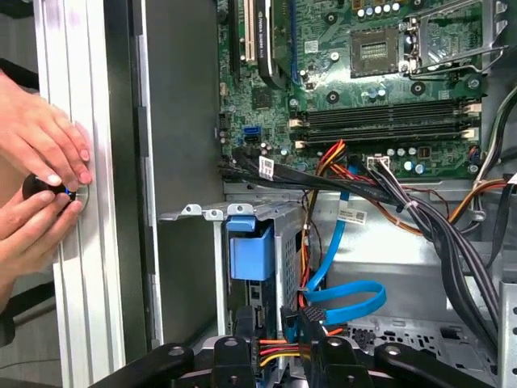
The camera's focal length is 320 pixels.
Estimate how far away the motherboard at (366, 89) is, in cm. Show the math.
Actual size ≈ 24.3 cm
Edge pixels: (220, 89), (484, 89)
Size in the image = 484 - 220 = 264 px
Depth = focal length * actual size / size in the image = 320 * 24.3 / 264 = 29.5 cm
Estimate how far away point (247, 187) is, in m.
0.35
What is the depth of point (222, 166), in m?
0.32
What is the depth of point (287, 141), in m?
0.33
